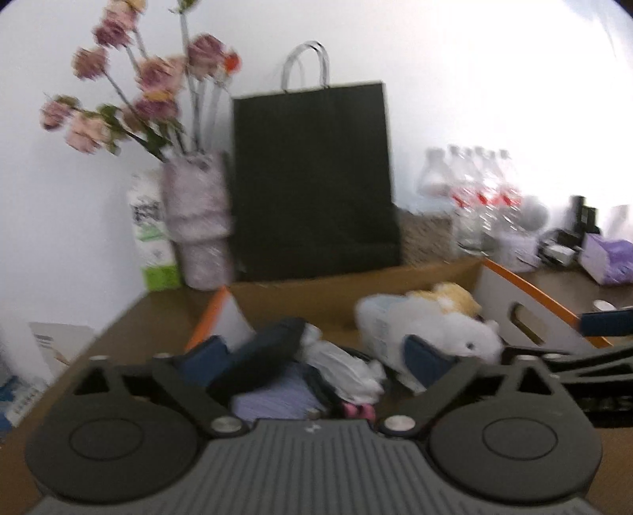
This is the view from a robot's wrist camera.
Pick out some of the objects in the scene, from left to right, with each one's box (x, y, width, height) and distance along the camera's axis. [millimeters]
1. pink flower: [66, 112, 43, 42]; 318 mm
2. pink flower: [134, 96, 45, 25]; 349 mm
3. pink flower: [137, 57, 47, 38]; 301 mm
4. pink flower: [187, 34, 37, 46]; 321 mm
5. cardboard box: [187, 259, 422, 95]; 259 mm
6. purple cloth: [231, 362, 92, 60]; 178 mm
7. black paper bag: [233, 83, 167, 197]; 459 mm
8. crumpled white plastic bag: [301, 324, 85, 81]; 205 mm
9. white plush toy: [356, 295, 146, 84]; 246 mm
10. yellow plush toy: [409, 283, 72, 34]; 287 mm
11. clear plastic bottle: [449, 146, 34, 109]; 497 mm
12. clear plastic bottle: [479, 152, 25, 99]; 508 mm
13. clear plastic bottle: [499, 149, 25, 83]; 501 mm

